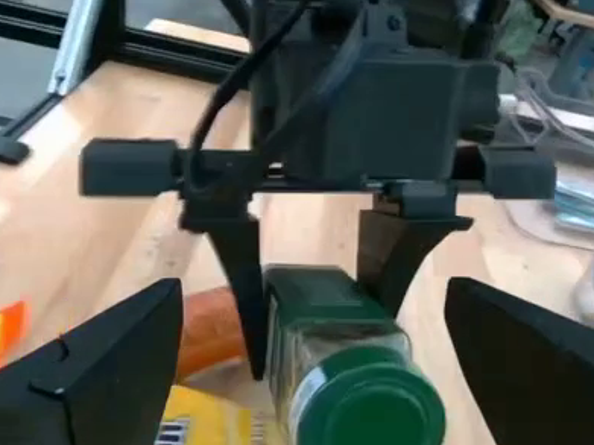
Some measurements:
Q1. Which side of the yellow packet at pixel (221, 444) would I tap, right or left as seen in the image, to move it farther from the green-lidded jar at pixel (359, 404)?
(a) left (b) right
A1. b

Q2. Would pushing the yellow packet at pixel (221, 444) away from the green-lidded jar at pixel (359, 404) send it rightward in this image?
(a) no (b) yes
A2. a

